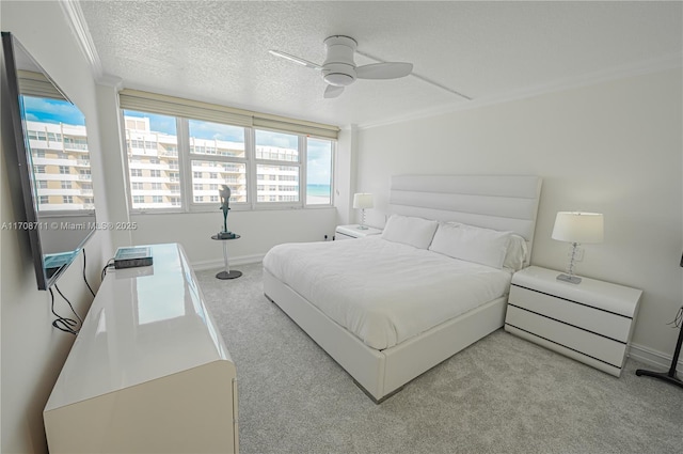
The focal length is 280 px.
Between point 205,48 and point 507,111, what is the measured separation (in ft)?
9.70

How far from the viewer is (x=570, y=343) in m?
2.18

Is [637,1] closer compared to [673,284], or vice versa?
[637,1]

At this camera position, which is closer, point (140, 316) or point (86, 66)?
point (140, 316)

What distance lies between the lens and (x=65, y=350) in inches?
49.9

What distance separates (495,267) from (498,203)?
0.76 m

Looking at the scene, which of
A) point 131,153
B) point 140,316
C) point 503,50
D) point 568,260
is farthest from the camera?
point 131,153

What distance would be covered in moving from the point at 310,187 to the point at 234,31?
3275 millimetres

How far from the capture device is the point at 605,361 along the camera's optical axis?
6.64 ft

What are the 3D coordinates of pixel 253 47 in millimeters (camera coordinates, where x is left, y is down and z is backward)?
(669, -1363, -2113)

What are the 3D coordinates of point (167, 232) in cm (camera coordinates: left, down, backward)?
(237, 7, -377)

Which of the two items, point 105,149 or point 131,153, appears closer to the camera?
point 105,149

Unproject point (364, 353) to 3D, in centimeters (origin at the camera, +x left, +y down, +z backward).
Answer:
(-14, 78, -173)

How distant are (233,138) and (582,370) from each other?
472cm

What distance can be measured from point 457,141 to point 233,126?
3.17 meters

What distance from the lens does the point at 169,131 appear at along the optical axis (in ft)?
12.3

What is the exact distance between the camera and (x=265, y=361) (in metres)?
2.08

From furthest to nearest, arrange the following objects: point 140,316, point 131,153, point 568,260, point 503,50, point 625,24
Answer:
point 131,153 > point 568,260 > point 503,50 > point 625,24 > point 140,316

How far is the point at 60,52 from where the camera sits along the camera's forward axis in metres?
1.52

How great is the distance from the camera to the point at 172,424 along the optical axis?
0.92 meters

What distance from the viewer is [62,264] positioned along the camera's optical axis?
1.08 m

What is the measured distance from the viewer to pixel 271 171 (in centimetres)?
466

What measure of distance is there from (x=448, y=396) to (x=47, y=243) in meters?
2.13
